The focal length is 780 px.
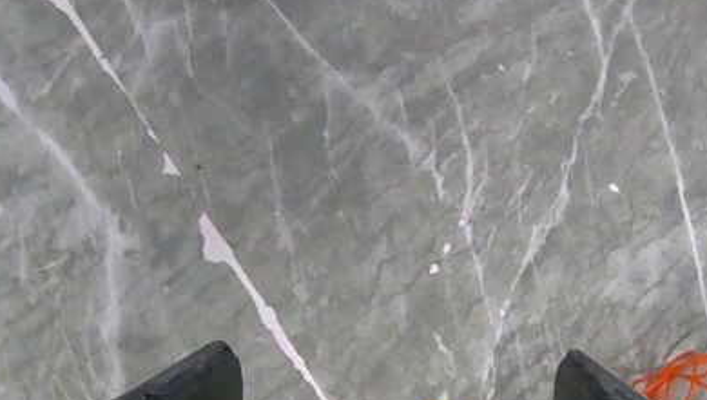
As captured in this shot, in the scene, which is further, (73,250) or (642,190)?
(642,190)

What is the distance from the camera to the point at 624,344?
0.339m

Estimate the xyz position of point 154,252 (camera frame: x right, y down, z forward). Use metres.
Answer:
(-0.079, 0.022, 0.324)

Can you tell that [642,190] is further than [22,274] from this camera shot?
Yes

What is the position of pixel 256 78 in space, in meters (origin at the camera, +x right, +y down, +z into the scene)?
(-0.040, -0.051, 0.343)

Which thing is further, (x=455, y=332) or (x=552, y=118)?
(x=552, y=118)

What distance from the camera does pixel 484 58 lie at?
0.358m

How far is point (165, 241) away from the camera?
0.325 metres

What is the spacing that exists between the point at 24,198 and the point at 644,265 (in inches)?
10.45

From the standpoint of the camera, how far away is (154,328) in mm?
318

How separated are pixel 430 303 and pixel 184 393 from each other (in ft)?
0.742

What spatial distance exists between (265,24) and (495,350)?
0.172 m

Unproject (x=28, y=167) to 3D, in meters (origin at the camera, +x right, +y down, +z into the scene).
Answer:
(-0.128, -0.012, 0.325)

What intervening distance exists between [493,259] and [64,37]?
0.201 m

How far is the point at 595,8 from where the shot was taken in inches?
14.55

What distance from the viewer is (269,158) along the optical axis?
1.105 feet

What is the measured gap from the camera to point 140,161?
0.330 metres

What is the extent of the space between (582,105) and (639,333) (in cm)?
10.8

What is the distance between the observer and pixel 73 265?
1.047 feet

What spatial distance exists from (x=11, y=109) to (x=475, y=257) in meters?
0.198

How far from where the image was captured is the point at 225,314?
322mm
